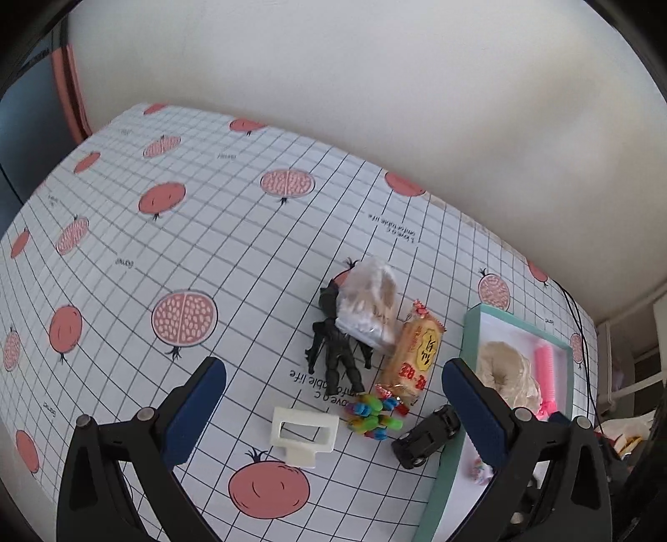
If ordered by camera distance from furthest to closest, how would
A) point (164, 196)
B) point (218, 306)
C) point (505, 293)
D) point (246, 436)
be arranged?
point (505, 293)
point (164, 196)
point (218, 306)
point (246, 436)

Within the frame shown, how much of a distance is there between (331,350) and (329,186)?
0.729 feet

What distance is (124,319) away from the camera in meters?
0.20

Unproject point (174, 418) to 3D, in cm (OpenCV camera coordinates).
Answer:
(-5.0, 4.2, 6.1)

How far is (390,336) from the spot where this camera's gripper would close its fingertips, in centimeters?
10.9

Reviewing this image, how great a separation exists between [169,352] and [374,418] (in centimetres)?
19.1

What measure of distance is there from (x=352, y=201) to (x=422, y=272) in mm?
128

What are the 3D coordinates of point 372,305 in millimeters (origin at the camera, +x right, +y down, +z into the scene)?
(32, 16, 203)

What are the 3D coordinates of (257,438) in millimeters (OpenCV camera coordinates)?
(-64, 130, 184)

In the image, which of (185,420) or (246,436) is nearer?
(185,420)

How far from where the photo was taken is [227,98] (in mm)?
401

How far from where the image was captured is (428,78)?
0.26 m

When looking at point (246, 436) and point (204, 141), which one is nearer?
point (246, 436)

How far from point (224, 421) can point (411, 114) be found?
0.47m

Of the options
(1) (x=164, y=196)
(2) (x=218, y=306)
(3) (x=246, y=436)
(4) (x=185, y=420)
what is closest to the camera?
(4) (x=185, y=420)

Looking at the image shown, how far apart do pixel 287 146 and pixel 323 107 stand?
4.42 inches

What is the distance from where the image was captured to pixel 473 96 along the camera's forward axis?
253 millimetres

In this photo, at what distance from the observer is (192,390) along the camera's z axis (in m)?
0.08

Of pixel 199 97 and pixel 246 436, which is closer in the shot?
pixel 246 436

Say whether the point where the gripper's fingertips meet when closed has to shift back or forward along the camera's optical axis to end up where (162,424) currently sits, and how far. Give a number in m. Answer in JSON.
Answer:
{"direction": "back", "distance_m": 0.073}

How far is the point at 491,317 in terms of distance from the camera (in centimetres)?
26.7

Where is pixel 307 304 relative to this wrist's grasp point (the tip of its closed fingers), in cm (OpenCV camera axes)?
(-2.4, -1.7, 11.9)

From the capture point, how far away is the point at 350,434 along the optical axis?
201 mm

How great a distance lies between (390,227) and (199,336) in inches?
10.01

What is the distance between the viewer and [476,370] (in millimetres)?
226

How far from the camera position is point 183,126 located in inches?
13.71

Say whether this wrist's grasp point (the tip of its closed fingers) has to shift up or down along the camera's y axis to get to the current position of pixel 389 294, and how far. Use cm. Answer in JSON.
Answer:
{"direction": "up", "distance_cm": 2.8}
